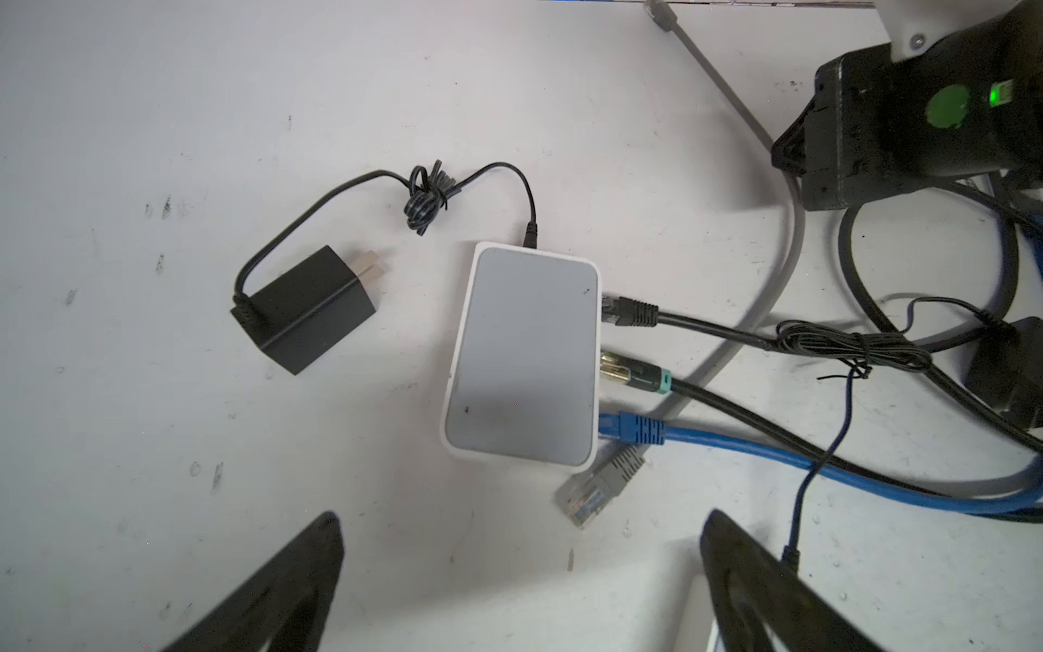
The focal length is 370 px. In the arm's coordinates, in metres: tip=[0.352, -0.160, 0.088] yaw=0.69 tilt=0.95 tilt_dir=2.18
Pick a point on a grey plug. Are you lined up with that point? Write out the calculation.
Grey plug: pixel (602, 485)
Spot straight below the gripper: (497, 526)
Gap right in the image ≈ 0.050 m
Gap up in the image ≈ 0.016 m
Image right, in the arm's axes = (cos(yaw), sin(yaw)) = (cos(0.69), sin(0.69)) = (0.771, 0.637)
Image up, in the arm's axes = (-sin(yaw), cos(yaw)) = (-0.637, 0.771)
Move = gap right × image right + gap up × image up = 0.050 × (0.771, 0.637) + 0.016 × (-0.637, 0.771) = (0.028, 0.044) m
New position = tip + move = (0.352, -0.160) + (0.028, 0.044) = (0.380, -0.116) m
Distance to move = √(0.028² + 0.044²) = 0.052 m
Lined up (within 0.02 m)? 0.052 ≥ 0.02, so no
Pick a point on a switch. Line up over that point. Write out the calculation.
Switch: pixel (525, 357)
Spot straight below the gripper: (497, 526)
Gap right in the image ≈ 0.011 m
Gap up in the image ≈ 0.067 m
Image right, in the arm's axes = (cos(yaw), sin(yaw)) = (cos(0.69), sin(0.69)) = (0.771, 0.637)
Image up, in the arm's axes = (-sin(yaw), cos(yaw)) = (-0.637, 0.771)
Move = gap right × image right + gap up × image up = 0.011 × (0.771, 0.637) + 0.067 × (-0.637, 0.771) = (-0.034, 0.059) m
New position = tip + move = (0.352, -0.160) + (-0.034, 0.059) = (0.318, -0.101) m
Distance to move = √((-0.034)² + 0.059²) = 0.068 m
Already lined up (within 0.02 m)? 0.068 ≥ 0.02, so no
